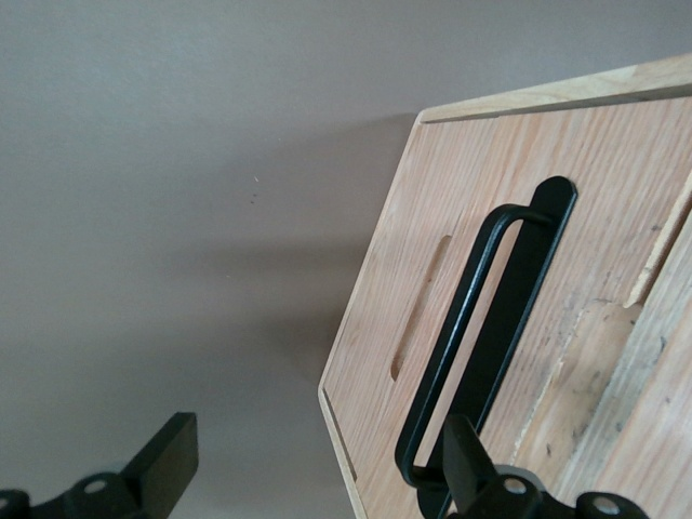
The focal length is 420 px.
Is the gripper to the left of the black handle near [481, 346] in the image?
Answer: yep
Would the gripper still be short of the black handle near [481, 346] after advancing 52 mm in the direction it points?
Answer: yep
